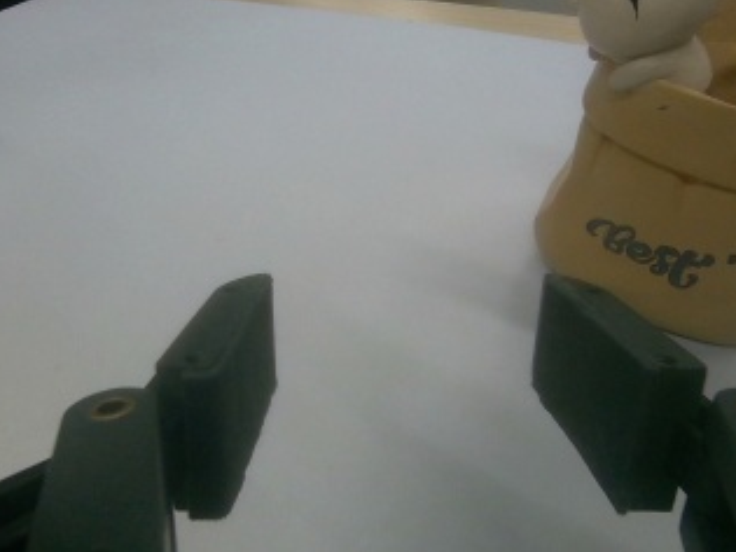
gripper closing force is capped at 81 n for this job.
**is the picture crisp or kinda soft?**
it's kinda soft and a bit grainy, with muted lighting.

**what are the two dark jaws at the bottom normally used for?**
they're used for gripping and picking things up.

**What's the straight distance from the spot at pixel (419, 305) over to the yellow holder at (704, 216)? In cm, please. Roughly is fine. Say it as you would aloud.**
Nine centimetres

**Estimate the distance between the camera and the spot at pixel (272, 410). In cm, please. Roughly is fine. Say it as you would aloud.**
Sixteen centimetres

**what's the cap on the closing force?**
the closing force is capped at 81 n.

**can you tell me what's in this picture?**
a dark two-jaw gripper is open over a white surface, with a yellowish-tan pot that has a white figure on its rim and the word "best" on it off to the right.

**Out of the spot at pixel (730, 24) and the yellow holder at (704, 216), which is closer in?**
The yellow holder at (704, 216)

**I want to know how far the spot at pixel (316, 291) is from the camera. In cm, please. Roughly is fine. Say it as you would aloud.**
Nineteen centimetres

